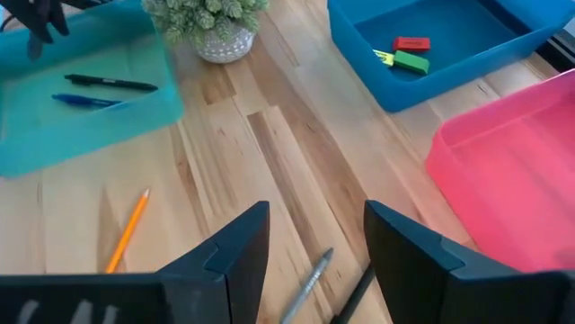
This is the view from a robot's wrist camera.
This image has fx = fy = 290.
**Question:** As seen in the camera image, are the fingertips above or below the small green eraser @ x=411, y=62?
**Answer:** below

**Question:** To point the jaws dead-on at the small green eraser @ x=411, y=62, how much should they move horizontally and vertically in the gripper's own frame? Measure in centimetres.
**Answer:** 15.0 centimetres to the right, 4.4 centimetres up

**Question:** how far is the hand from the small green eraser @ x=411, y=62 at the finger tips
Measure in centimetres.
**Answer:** about 36.1 centimetres

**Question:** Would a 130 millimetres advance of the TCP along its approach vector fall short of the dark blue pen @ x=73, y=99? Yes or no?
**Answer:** yes

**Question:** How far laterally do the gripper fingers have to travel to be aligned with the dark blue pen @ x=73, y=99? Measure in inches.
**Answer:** 12.4 inches to the left

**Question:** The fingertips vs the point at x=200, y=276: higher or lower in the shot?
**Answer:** higher

